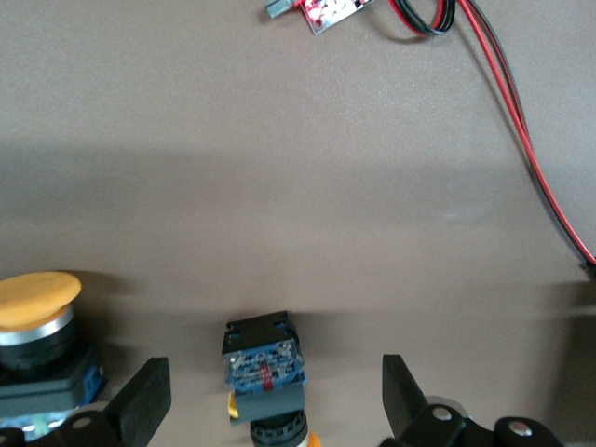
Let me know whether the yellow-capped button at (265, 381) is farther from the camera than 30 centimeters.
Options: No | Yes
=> No
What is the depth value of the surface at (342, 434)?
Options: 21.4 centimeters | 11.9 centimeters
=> 21.4 centimeters
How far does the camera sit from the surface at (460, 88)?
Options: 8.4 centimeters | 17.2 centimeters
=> 17.2 centimeters
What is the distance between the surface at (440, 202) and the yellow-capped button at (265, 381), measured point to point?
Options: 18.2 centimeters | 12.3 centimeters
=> 12.3 centimeters
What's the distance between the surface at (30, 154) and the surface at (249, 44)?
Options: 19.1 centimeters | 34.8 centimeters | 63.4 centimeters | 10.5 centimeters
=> 10.5 centimeters
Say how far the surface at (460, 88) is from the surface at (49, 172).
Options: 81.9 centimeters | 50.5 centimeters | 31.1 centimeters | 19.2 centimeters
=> 19.2 centimeters
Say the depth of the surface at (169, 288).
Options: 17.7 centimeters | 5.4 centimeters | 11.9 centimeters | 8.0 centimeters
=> 17.7 centimeters
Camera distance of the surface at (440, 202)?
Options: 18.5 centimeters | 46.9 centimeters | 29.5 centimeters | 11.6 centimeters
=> 18.5 centimeters
